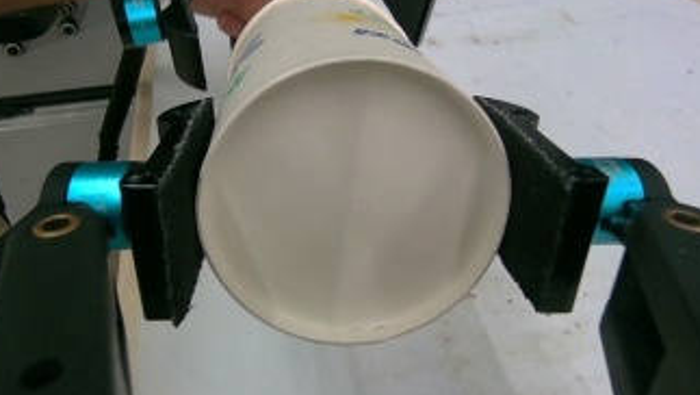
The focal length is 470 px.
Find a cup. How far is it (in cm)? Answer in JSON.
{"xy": [354, 187], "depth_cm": 8.0}
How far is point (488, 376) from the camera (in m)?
0.20
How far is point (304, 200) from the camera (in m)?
0.08
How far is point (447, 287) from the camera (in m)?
0.09
